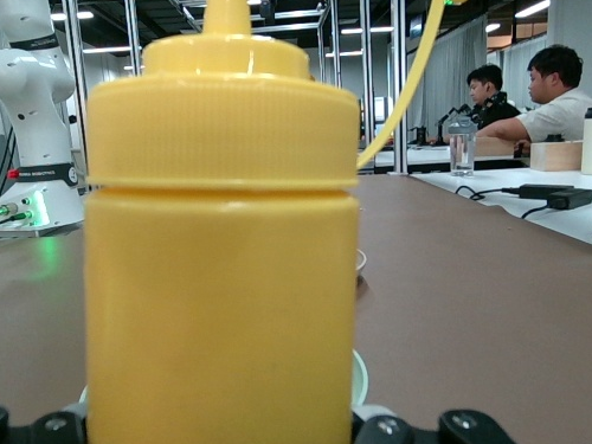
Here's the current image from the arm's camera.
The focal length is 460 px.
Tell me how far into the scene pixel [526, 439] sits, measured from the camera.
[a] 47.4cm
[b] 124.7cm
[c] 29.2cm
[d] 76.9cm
c
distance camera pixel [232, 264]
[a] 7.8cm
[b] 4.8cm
a
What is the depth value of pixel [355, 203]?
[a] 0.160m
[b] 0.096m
b
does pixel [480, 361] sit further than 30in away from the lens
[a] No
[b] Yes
a
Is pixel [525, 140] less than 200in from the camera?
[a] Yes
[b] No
a
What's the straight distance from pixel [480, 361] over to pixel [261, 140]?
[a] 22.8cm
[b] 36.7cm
b
